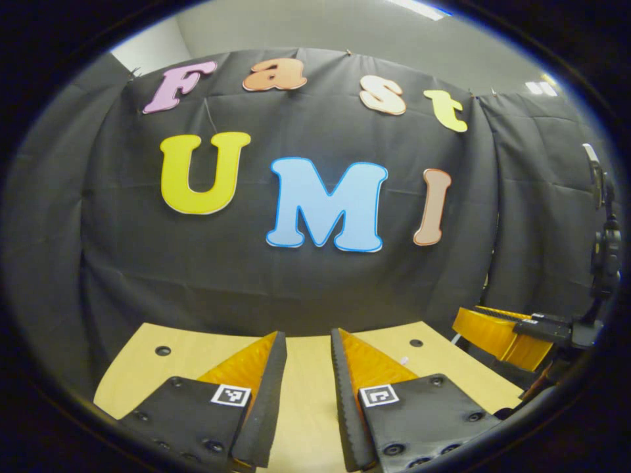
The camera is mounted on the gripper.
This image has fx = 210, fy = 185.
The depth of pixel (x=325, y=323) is 66.9 centimeters.
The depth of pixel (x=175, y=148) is 48.4 centimeters.
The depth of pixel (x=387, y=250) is 65.3 centimeters.
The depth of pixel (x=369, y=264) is 65.3 centimeters.
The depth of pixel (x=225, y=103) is 48.2 centimeters.
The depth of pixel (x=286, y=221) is 57.4 centimeters.
